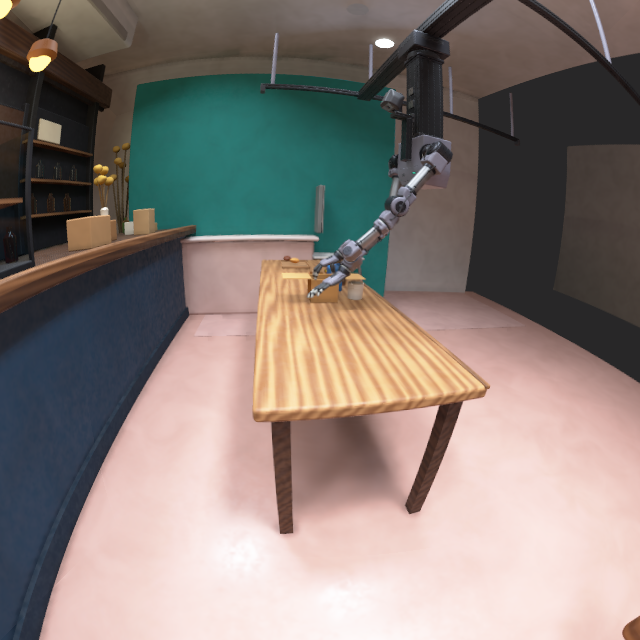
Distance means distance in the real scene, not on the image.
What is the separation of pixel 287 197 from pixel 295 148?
2.178 ft

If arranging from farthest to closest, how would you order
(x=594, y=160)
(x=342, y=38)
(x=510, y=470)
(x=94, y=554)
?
(x=594, y=160)
(x=342, y=38)
(x=510, y=470)
(x=94, y=554)

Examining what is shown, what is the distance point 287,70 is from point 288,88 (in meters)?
2.668

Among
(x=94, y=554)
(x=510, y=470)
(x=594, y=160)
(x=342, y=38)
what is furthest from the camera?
(x=594, y=160)

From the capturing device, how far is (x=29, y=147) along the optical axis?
71.8 cm

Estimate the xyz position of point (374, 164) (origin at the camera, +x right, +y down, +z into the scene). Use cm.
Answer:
(73.2, -208.9, 364.7)

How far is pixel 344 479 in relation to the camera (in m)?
1.444

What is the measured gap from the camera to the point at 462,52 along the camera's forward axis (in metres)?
2.794

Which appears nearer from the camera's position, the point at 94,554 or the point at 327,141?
the point at 94,554

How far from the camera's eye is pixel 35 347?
89.2 centimetres

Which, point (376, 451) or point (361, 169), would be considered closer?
point (376, 451)

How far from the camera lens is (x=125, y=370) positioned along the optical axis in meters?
1.839

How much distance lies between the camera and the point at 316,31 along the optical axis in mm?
2811

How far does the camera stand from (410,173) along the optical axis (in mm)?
1396

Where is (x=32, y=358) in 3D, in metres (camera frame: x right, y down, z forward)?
(-1.227, 0.164, 0.866)

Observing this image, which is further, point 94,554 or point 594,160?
point 594,160

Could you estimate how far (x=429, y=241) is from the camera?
16.843 feet

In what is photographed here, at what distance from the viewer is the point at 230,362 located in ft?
8.535

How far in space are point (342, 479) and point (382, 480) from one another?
0.215 meters

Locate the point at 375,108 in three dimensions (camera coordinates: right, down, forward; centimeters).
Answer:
(75.4, -287.3, 335.9)

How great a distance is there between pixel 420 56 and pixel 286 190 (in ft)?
8.798

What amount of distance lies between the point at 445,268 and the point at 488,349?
8.856 feet

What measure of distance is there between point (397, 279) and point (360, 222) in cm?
172.5
